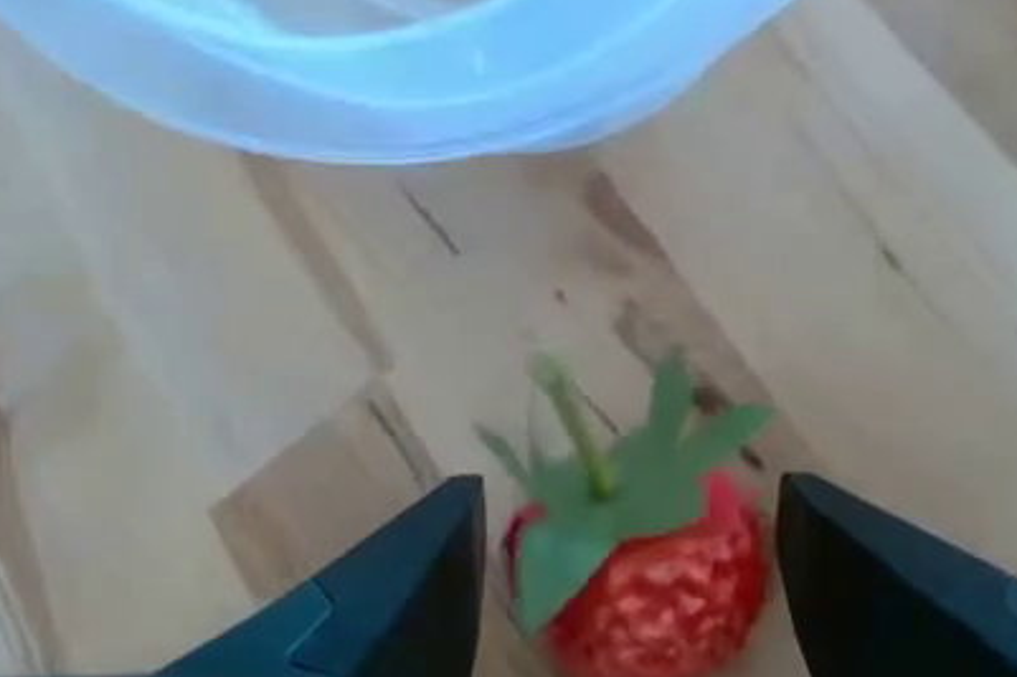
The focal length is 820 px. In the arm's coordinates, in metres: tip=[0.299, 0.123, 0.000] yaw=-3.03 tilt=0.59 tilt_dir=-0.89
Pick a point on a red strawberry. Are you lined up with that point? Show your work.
Red strawberry: at (645, 589)
Where the gripper would land: (646, 508)
Offset right in the picture: about 0.001 m
Offset up in the picture: about -0.010 m
Picture right, in the arm's axes = (cos(yaw), sin(yaw)) = (cos(-3.03), sin(-3.03)) = (-0.994, -0.111)
Picture up, in the arm's axes = (-sin(yaw), cos(yaw)) = (0.111, -0.994)
Move = offset right * picture right + offset up * picture up = 0.001 * (-0.994, -0.111) + (-0.010) * (0.111, -0.994) = (-0.002, 0.010) m
New position = tip + move = (0.299, 0.123) + (-0.002, 0.010) = (0.297, 0.133) m
Distance to move = sqrt((-0.002)^2 + 0.010^2) = 0.010 m
Lined up (within 0.02 m)? 0.010 < 0.02, so yes
